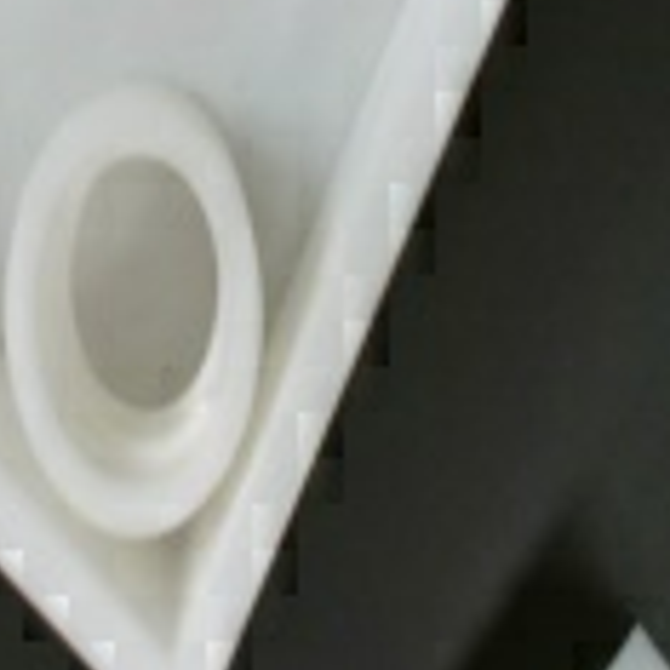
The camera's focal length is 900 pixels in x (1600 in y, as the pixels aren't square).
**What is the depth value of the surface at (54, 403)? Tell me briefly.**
Looks like 4.6 inches.

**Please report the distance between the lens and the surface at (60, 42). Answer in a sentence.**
I'd say 5.2 inches.

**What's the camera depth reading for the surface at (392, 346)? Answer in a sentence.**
I'd say 5.9 inches.

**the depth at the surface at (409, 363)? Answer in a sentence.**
It's about 5.9 inches away.

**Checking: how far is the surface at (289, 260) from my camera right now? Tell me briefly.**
Somewhere near 5.5 inches.

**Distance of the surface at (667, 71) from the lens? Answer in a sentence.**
I'd say 6.0 inches.

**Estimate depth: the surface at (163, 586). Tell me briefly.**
Maybe 5.2 inches.

